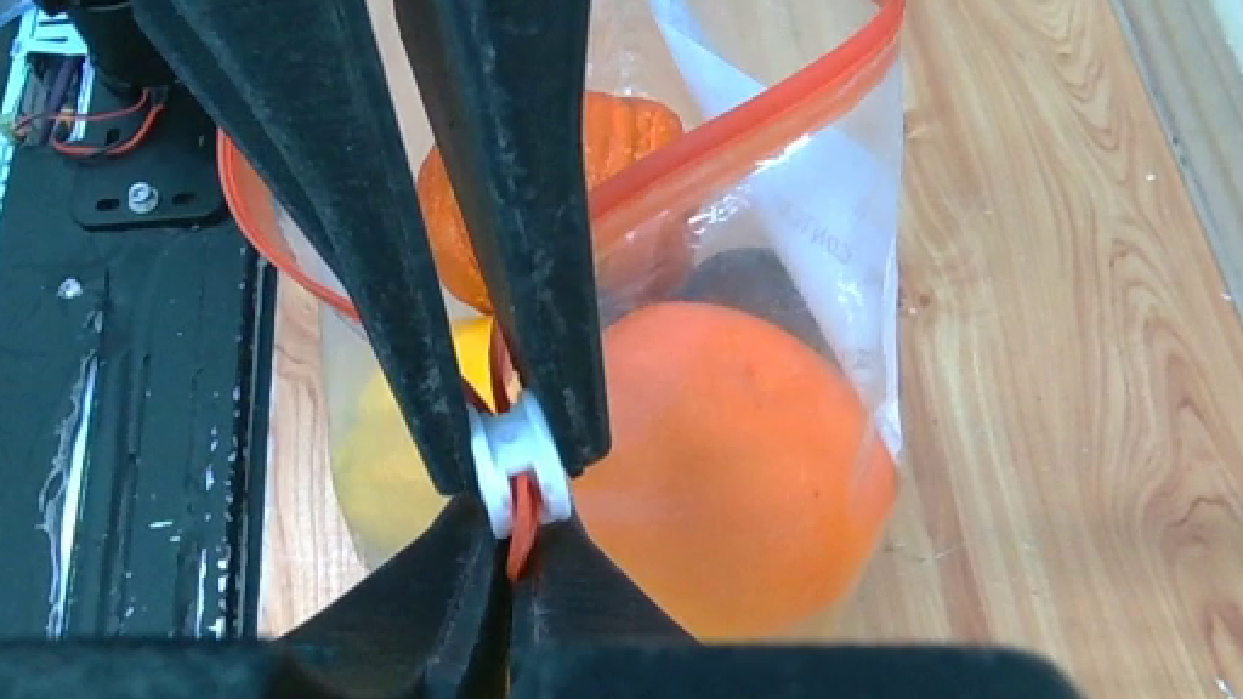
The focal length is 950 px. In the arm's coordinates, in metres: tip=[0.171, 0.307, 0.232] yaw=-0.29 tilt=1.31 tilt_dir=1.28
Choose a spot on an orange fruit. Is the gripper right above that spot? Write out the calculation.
Orange fruit: at (741, 496)
Where the gripper would land: (517, 481)
Offset right in the image ≈ 0.038 m
Offset up in the image ≈ 0.003 m
Image right, in the arm's axes = (cos(yaw), sin(yaw)) = (cos(-0.29), sin(-0.29)) = (0.958, -0.286)
Image up, in the arm's axes = (-sin(yaw), cos(yaw)) = (0.286, 0.958)
Move = offset right × image right + offset up × image up = 0.038 × (0.958, -0.286) + 0.003 × (0.286, 0.958) = (0.037, -0.008) m
Target = tip + move = (0.171, 0.307) + (0.037, -0.008) = (0.208, 0.299) m
Length of the move = √(0.037² + (-0.008)²) = 0.038 m
Lined up (within 0.02 m)? 0.038 ≥ 0.02, so no
